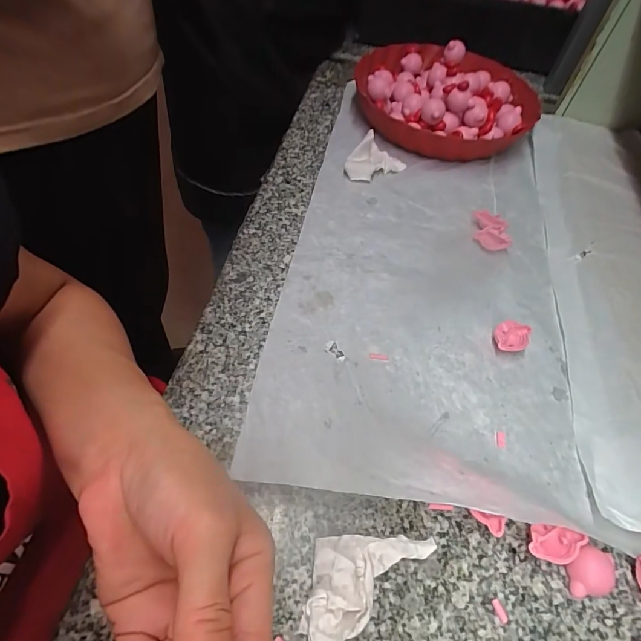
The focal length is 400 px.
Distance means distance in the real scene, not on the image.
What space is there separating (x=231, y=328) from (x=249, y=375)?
1.92 inches

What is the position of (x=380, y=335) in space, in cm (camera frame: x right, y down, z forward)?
(5.3, 1.4, 35.9)

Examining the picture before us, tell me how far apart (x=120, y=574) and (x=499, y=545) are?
234 mm

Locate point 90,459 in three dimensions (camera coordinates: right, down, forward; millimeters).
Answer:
(-105, 64, 184)

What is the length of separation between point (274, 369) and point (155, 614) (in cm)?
17.2

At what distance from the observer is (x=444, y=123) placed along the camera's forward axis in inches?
20.09

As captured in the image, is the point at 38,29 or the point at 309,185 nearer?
the point at 38,29

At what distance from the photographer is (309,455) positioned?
0.874ft

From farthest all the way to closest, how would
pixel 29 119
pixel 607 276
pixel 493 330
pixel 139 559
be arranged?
pixel 607 276, pixel 493 330, pixel 29 119, pixel 139 559

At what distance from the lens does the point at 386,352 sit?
0.35 m

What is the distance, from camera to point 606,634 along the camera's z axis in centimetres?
25.0

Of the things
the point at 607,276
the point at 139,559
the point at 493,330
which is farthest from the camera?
the point at 607,276

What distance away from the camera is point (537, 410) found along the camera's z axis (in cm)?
33.2

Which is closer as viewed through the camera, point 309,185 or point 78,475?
point 78,475

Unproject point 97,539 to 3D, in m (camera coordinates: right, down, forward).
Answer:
(-0.092, 0.090, 0.166)

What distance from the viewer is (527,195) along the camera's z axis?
0.49 meters

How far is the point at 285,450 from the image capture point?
26.8cm

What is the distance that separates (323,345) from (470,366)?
0.13 m

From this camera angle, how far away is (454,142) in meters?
0.48

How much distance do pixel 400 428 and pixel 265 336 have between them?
13.5cm

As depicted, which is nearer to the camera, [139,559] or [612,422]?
[139,559]

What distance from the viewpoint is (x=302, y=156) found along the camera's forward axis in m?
0.51

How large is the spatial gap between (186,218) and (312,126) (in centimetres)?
42.3
